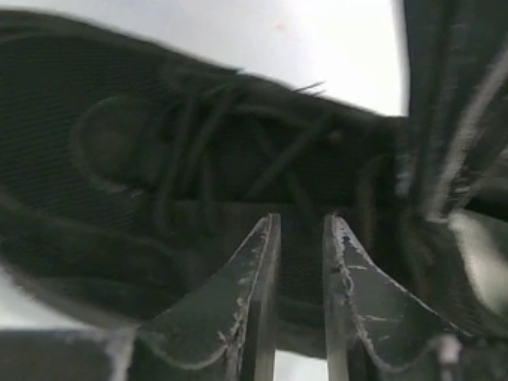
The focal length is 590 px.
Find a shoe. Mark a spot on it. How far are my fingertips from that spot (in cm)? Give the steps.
Where the fingertips would meet: pixel (299, 234), depth ~ 14.9 cm
Shoe: pixel (100, 160), depth ~ 17.1 cm
Ahead = object depth - fingertip depth = 17.1 - 14.9 = 2.2 cm
Right of the fingertips ~ -5.9 cm
Down from the fingertips ~ -1.9 cm
Straight-line distance = sqrt(ahead**2 + right**2 + down**2) = sqrt(2.2**2 + (-5.9)**2 + (-1.9)**2) = 6.6 cm
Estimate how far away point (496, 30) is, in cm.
11.0
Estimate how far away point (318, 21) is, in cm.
28.7
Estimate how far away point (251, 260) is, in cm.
11.1
